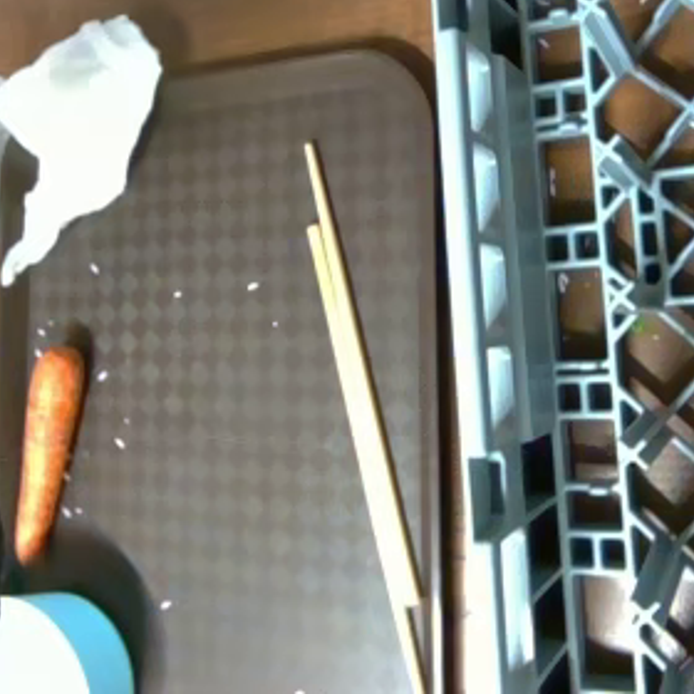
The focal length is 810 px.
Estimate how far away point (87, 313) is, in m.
0.50
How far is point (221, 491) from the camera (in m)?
0.45
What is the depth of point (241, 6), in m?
0.47
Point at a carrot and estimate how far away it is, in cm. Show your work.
Pixel: (63, 370)
Edge pixels: (35, 555), (61, 348)
Apparent span = sqrt((61 - 35)^2 + (555 - 348)^2) = 209 px
Real span ≈ 13.1 cm
Depth = focal length * real span / apparent span = 810 * 13.1 / 209 = 50.8 cm
